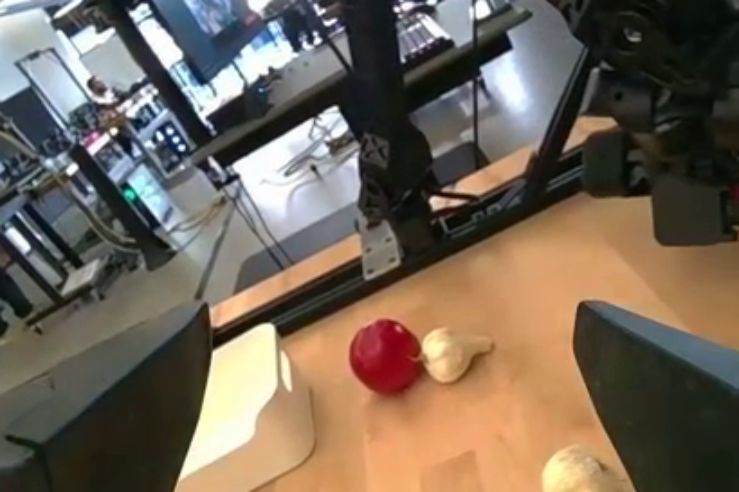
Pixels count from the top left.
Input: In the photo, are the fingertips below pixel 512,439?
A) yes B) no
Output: B
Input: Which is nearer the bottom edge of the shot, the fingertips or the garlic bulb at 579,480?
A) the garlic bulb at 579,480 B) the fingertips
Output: A
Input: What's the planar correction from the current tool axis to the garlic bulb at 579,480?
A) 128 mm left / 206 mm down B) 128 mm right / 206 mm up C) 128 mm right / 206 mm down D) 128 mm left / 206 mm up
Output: C
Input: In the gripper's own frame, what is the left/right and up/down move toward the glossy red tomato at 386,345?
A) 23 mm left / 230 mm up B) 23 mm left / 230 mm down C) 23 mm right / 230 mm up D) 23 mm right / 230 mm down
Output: D
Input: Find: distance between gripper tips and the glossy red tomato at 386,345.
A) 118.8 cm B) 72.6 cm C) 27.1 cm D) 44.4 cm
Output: D
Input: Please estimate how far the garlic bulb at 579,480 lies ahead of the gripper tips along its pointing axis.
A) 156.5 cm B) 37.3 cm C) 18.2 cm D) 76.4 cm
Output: C
